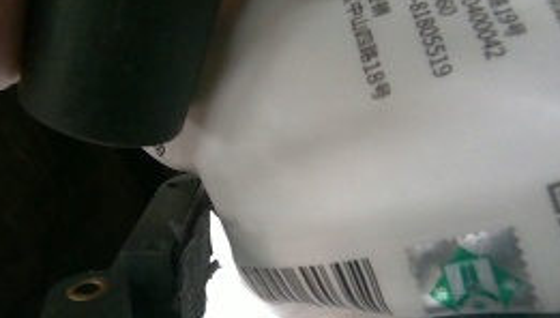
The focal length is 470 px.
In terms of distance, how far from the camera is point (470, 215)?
3.01 inches

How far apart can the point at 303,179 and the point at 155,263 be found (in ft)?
0.105

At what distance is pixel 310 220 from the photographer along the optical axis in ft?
0.295

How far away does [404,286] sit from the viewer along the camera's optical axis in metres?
0.084

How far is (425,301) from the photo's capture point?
77 mm

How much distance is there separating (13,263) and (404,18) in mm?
1133

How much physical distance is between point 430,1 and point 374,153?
0.029 meters

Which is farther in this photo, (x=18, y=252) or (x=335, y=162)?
(x=18, y=252)

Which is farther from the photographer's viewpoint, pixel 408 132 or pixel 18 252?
pixel 18 252

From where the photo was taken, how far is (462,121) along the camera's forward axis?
77 millimetres

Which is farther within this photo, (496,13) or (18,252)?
(18,252)

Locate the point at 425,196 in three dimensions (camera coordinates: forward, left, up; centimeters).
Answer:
(7.9, -2.4, -0.6)

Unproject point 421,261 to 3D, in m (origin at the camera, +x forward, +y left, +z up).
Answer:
(0.082, -0.025, -0.018)

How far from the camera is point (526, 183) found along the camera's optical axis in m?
0.073

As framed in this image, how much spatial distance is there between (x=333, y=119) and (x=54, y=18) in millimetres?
52

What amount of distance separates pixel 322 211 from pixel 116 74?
0.147 feet

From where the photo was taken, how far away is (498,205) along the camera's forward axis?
7.5cm

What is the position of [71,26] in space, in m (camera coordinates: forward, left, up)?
(0.079, 0.035, 0.022)

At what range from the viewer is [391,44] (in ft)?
0.276

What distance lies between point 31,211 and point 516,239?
1.163 meters

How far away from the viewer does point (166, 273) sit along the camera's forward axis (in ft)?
0.241
